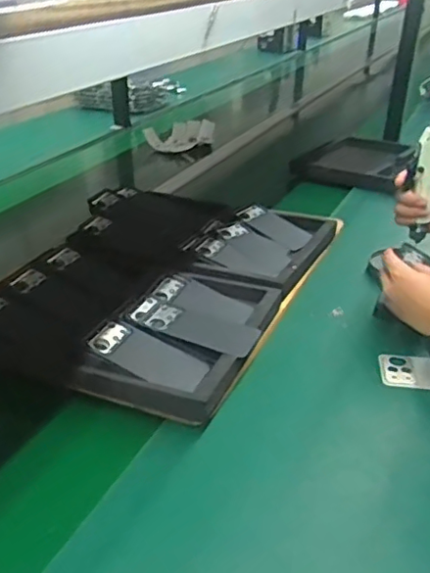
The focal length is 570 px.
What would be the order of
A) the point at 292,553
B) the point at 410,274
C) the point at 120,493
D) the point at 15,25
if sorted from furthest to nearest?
1. the point at 410,274
2. the point at 120,493
3. the point at 292,553
4. the point at 15,25

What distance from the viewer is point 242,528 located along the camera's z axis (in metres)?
0.51

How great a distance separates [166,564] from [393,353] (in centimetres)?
48.8

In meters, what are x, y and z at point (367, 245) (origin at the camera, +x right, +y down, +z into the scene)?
(0.287, -0.073, 1.126)

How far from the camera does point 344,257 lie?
111.4 cm

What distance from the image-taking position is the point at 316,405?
0.72 meters

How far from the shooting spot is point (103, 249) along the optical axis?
39.01 inches

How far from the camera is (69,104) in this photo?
90.17 inches

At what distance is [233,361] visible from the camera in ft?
2.40

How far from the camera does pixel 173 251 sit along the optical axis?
98.5 cm

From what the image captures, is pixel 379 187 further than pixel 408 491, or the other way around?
pixel 379 187

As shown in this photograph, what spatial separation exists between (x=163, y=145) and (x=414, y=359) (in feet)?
4.02

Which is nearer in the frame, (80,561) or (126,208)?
(80,561)

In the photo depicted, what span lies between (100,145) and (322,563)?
1867 millimetres

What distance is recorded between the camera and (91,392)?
746mm

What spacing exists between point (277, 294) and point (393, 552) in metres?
0.44

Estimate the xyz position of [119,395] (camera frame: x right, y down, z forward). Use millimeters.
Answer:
(-124, 142, 727)

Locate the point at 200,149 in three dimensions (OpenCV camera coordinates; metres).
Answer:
(-0.049, -0.413, 1.828)

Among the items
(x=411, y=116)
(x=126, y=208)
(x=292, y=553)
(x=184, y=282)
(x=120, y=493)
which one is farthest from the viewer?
(x=411, y=116)

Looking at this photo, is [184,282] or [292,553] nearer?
[292,553]

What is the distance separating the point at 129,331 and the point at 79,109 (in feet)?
5.72

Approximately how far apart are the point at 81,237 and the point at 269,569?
72.1 centimetres

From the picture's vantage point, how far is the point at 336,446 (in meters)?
0.66
